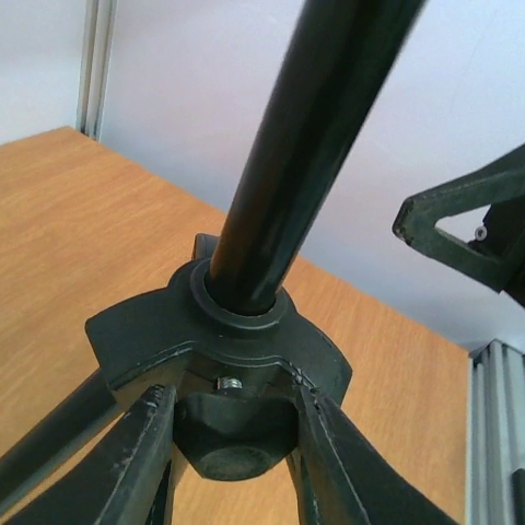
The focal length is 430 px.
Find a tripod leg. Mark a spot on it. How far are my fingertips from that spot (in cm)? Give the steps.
Where the fingertips would meet: pixel (236, 411), depth ≈ 9.5 cm
Tripod leg: pixel (90, 407), depth ≈ 10.6 cm
Ahead = object depth - fingertip depth = 10.6 - 9.5 = 1.1 cm
Right of the fingertips ≈ -3.6 cm
Down from the fingertips ≈ 0.3 cm
Straight-line distance = √(ahead² + right² + down²) = √(1.1² + (-3.6)² + 0.3²) = 3.8 cm
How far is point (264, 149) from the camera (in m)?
0.09
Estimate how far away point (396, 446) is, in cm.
42.1
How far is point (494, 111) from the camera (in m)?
0.49
